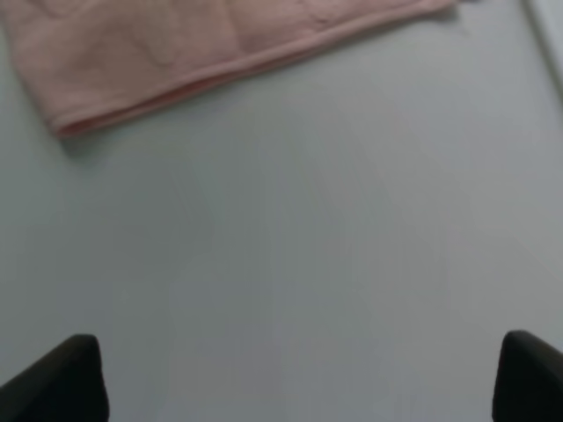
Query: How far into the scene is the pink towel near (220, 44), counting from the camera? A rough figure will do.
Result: 27 cm
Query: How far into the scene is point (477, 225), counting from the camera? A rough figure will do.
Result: 28 cm
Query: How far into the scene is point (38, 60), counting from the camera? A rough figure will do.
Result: 27 cm
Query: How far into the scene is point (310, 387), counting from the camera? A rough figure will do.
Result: 28 cm
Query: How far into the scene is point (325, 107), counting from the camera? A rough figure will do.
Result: 28 cm
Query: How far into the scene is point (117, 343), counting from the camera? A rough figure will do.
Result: 28 cm
